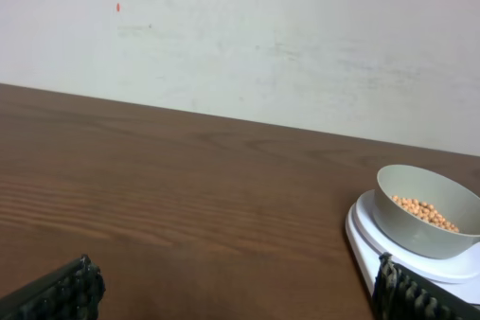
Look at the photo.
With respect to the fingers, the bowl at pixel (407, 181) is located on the right.
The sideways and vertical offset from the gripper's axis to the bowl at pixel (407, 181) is 20 cm right and 11 cm down.
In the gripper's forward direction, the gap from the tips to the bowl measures 26 cm.
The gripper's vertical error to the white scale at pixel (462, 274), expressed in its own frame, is 16 cm down.
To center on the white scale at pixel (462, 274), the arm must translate right.
